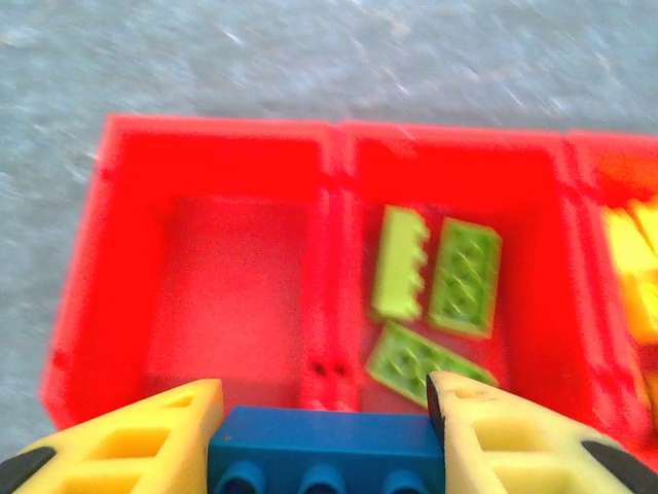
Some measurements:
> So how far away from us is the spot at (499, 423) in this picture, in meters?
0.069 m from the camera.
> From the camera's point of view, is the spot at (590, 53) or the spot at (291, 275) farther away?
I think the spot at (590, 53).
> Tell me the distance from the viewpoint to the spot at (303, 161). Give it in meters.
Its depth is about 0.224 m.
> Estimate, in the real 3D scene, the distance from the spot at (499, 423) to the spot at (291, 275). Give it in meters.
It comes to 0.201 m.
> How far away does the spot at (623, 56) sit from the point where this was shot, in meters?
Maybe 0.328 m.
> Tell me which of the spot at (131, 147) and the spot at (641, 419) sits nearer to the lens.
The spot at (641, 419) sits closer.
